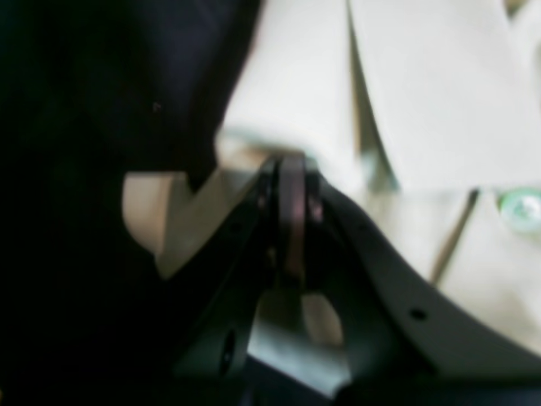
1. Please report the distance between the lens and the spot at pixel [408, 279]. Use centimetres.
Looks like 6.2 cm.
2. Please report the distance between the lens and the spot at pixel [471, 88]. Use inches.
It's about 4.3 in away.
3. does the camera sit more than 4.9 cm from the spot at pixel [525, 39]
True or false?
True
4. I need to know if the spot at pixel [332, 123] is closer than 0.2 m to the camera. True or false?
True
